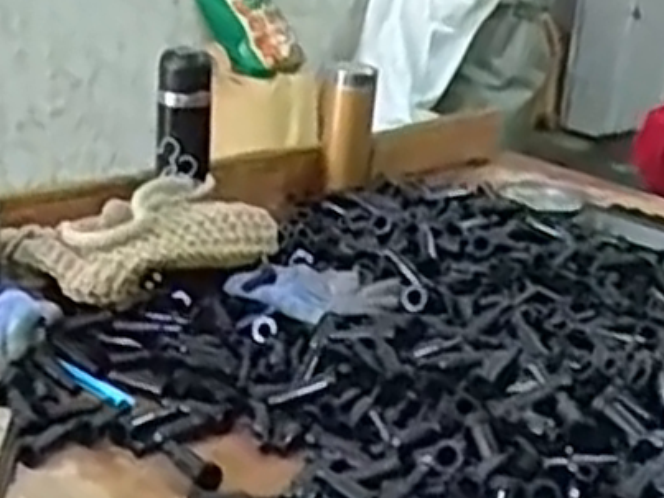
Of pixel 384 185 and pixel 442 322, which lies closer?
pixel 442 322

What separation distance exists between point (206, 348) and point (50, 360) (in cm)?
14.0

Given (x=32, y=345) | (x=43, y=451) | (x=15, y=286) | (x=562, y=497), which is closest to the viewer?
(x=562, y=497)

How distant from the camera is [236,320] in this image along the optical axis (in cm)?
107.2

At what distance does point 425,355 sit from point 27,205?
478mm

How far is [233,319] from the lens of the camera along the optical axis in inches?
42.28

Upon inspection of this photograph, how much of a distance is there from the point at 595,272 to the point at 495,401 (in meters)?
0.30

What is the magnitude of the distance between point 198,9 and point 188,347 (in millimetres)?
1977

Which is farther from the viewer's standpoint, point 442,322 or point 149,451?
point 442,322

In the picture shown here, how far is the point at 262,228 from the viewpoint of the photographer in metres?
1.15

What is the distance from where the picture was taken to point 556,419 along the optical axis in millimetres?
837

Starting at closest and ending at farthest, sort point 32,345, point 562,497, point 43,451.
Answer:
point 562,497 → point 43,451 → point 32,345

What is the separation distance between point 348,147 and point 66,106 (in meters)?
1.49

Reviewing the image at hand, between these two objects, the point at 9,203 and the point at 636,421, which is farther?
the point at 9,203

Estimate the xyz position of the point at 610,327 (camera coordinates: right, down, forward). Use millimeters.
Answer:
(240, 68, 1028)

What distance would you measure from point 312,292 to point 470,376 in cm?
23.6

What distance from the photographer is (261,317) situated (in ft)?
3.52

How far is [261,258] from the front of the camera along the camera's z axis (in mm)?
1141

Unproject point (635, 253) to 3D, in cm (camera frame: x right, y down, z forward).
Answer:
(31.8, 0.4, 124.9)

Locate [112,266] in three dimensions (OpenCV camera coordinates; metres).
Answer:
(-0.203, 0.016, 1.052)

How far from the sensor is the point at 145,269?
1060 millimetres

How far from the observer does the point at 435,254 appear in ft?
3.71

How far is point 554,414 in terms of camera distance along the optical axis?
84.6cm
